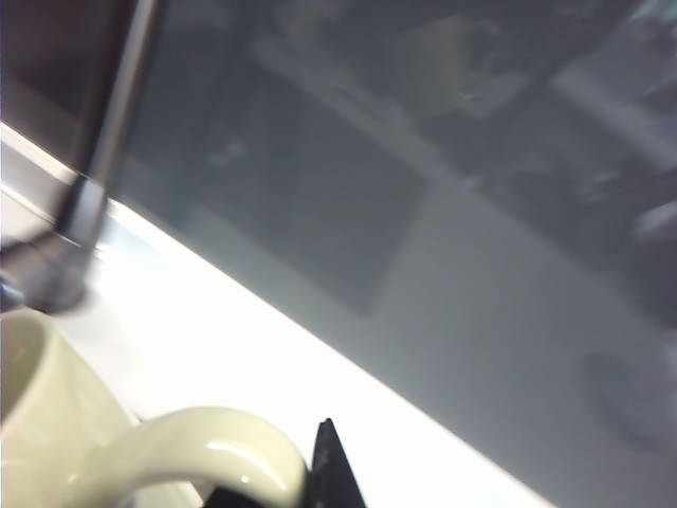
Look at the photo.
From the lens, pixel (516,440) is about 42.7 centimeters away.
The camera is separated from pixel (190,249) by 43.9 centimeters.
Between pixel (475,386) and pixel (658,365), the one that lies farther from the camera is pixel (475,386).
